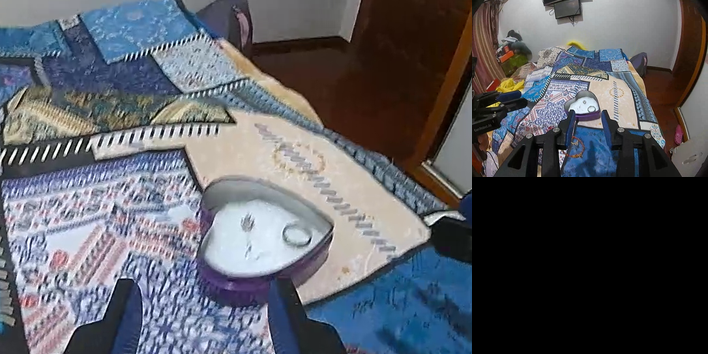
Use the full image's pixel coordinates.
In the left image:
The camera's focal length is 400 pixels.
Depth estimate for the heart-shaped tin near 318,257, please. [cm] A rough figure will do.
27 cm
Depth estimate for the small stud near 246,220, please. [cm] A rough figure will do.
30 cm
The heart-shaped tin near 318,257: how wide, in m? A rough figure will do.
0.09 m
